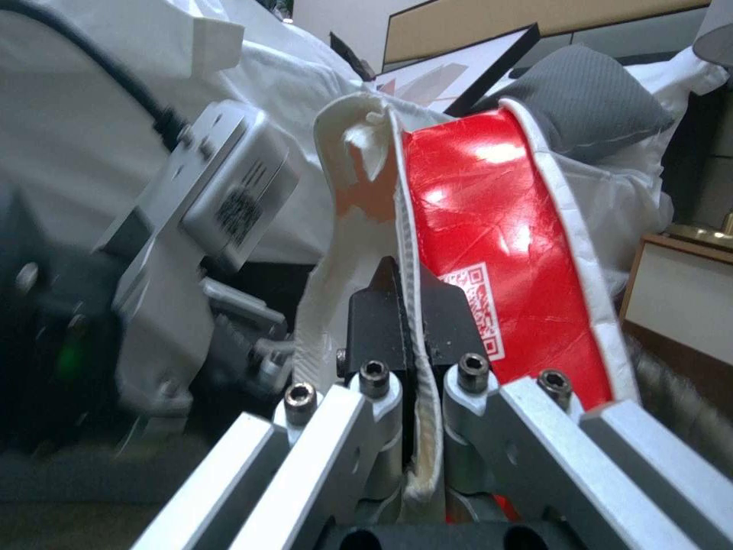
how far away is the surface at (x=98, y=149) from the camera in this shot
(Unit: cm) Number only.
32.1
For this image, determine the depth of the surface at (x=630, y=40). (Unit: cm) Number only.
130.3
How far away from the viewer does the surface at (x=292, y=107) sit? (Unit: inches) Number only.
15.6
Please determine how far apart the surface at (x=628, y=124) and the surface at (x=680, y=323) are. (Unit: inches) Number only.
14.5
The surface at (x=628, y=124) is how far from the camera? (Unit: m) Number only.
0.893
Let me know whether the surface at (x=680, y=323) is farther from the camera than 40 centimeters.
Yep.
